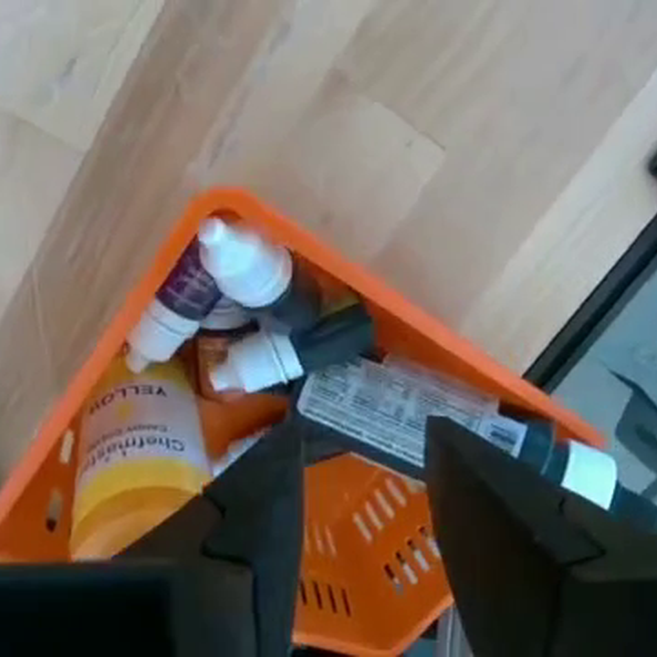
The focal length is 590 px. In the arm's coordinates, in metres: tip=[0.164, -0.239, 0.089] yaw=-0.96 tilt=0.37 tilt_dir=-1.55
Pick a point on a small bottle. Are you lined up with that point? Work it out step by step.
Small bottle: pixel (254, 272)
Where the gripper would land: (287, 315)
Error right in the picture ≈ -0.010 m
Error up in the picture ≈ 0.017 m
Picture right, in the arm's axes = (cos(yaw), sin(yaw)) = (cos(-0.96), sin(-0.96)) = (0.574, -0.819)
Picture up, in the arm's axes = (-sin(yaw), cos(yaw)) = (0.819, 0.574)
Move = error right × picture right + error up × picture up = -0.010 × (0.574, -0.819) + 0.017 × (0.819, 0.574) = (0.008, 0.018) m
New position = tip + move = (0.164, -0.239) + (0.008, 0.018) = (0.172, -0.221) m
Distance to move = √(0.008² + 0.018²) = 0.01970 m
Lined up (within 0.02 m)? 0.01970 < 0.02, so yes
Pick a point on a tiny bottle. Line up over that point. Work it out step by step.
Tiny bottle: pixel (271, 358)
Where the gripper would land: (287, 315)
Error right in the picture ≈ -0.005 m
Error up in the picture ≈ -0.014 m
Picture right, in the arm's axes = (cos(yaw), sin(yaw)) = (cos(-0.96), sin(-0.96)) = (0.574, -0.819)
Picture up, in the arm's axes = (-sin(yaw), cos(yaw)) = (0.819, 0.574)
Move = error right × picture right + error up × picture up = -0.005 × (0.574, -0.819) + (-0.014) × (0.819, 0.574) = (-0.014, -0.004) m
New position = tip + move = (0.164, -0.239) + (-0.014, -0.004) = (0.150, -0.243) m
Distance to move = √((-0.014)² + (-0.004)²) = 0.015 m
Lined up to begin with (within 0.02 m)? 0.015 < 0.02, so yes
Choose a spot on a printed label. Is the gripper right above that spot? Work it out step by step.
Printed label: pixel (371, 400)
Where the gripper would land: (287, 315)
Error right in the picture ≈ 0.023 m
Error up in the picture ≈ -0.031 m
Picture right, in the arm's axes = (cos(yaw), sin(yaw)) = (cos(-0.96), sin(-0.96)) = (0.574, -0.819)
Picture up, in the arm's axes = (-sin(yaw), cos(yaw)) = (0.819, 0.574)
Move = error right × picture right + error up × picture up = 0.023 × (0.574, -0.819) + (-0.031) × (0.819, 0.574) = (-0.012, -0.037) m
New position = tip + move = (0.164, -0.239) + (-0.012, -0.037) = (0.152, -0.276) m
Distance to move = √((-0.012)² + (-0.037)²) = 0.039 m
Lined up (within 0.02 m)? 0.039 ≥ 0.02, so no
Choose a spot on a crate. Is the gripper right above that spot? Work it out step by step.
Crate: pixel (371, 586)
Where the gripper would land: (287, 315)
Error right in the picture ≈ 0.030 m
Error up in the picture ≈ -0.123 m
Picture right, in the arm's axes = (cos(yaw), sin(yaw)) = (cos(-0.96), sin(-0.96)) = (0.574, -0.819)
Picture up, in the arm's axes = (-sin(yaw), cos(yaw)) = (0.819, 0.574)
Move = error right × picture right + error up × picture up = 0.030 × (0.574, -0.819) + (-0.123) × (0.819, 0.574) = (-0.084, -0.095) m
New position = tip + move = (0.164, -0.239) + (-0.084, -0.095) = (0.080, -0.334) m
Distance to move = √((-0.084)² + (-0.095)²) = 0.127 m
Lined up (within 0.02 m)? 0.127 ≥ 0.02, so no
